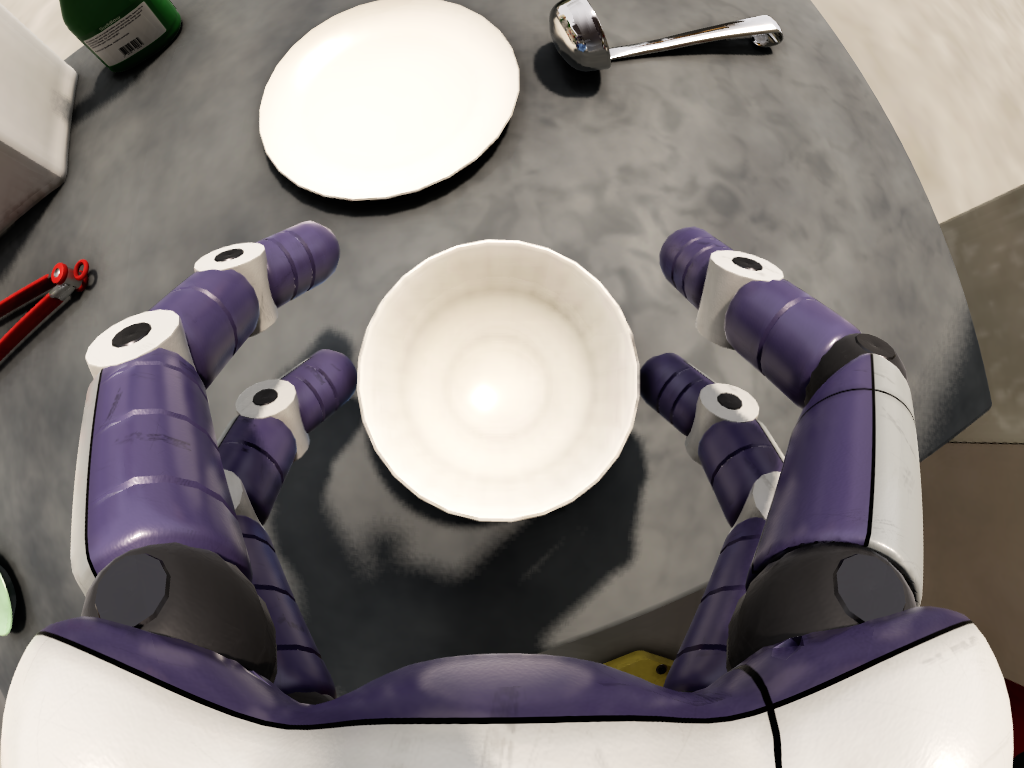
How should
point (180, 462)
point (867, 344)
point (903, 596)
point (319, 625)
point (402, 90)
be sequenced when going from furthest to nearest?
point (402, 90)
point (319, 625)
point (867, 344)
point (180, 462)
point (903, 596)

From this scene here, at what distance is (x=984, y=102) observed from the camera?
1158mm

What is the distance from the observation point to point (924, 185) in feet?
3.59

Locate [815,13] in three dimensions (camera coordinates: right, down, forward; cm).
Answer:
(28.5, -34.8, 31.3)

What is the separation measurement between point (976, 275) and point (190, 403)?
2.224 feet

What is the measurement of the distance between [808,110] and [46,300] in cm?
59.9

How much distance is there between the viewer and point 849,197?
29.7cm

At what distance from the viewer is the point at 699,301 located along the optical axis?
16.1 centimetres

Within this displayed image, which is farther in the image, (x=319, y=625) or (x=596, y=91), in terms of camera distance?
(x=596, y=91)

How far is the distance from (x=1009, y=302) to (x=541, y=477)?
56.1 centimetres

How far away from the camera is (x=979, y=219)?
35.2 cm

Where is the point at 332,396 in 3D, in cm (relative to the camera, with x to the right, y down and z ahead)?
(-7.5, 0.5, 19.8)

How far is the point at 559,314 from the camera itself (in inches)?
9.24

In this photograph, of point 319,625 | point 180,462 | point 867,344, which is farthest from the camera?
point 319,625

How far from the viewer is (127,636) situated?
0.04 meters

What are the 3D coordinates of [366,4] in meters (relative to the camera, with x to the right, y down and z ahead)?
(-0.106, -0.277, 0.278)

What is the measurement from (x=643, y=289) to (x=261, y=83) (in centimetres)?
31.1

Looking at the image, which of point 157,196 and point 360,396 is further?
point 157,196

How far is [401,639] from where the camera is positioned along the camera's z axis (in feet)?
0.87

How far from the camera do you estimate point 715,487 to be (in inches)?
6.60

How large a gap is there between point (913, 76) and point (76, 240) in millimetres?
2233

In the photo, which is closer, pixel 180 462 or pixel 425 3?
pixel 180 462

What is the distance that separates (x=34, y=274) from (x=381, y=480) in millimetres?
356
